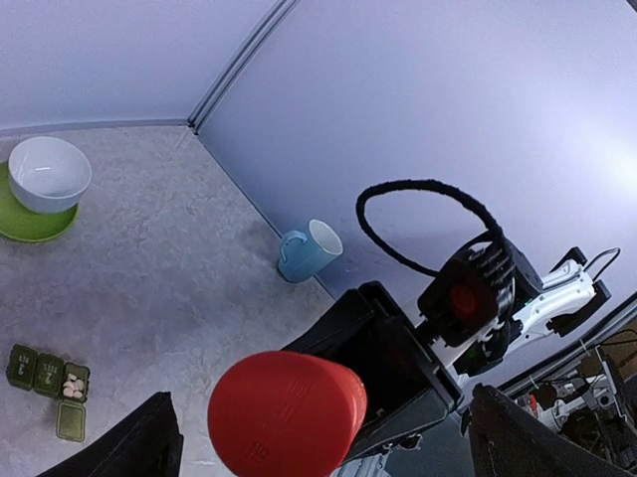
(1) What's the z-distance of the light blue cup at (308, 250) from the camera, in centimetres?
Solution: That's 61.4 centimetres.
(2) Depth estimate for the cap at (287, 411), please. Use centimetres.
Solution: I'd say 10.7 centimetres.
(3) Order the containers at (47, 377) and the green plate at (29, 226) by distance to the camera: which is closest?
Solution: The containers is nearer.
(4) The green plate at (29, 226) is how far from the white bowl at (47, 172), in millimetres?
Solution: It's about 81 millimetres.
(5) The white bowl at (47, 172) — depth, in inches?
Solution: Estimated at 14.8 inches.
